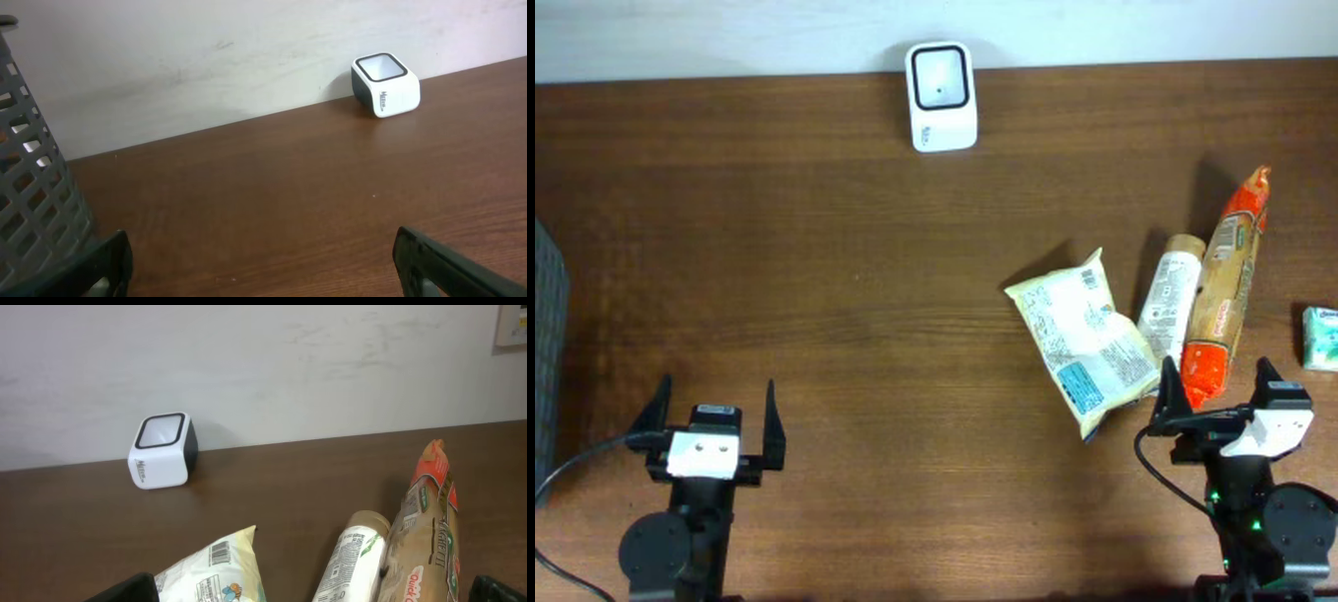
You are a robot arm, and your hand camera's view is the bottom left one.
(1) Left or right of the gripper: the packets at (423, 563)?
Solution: I'm going with right.
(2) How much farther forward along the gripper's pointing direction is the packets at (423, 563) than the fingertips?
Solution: Around 12.0 cm forward.
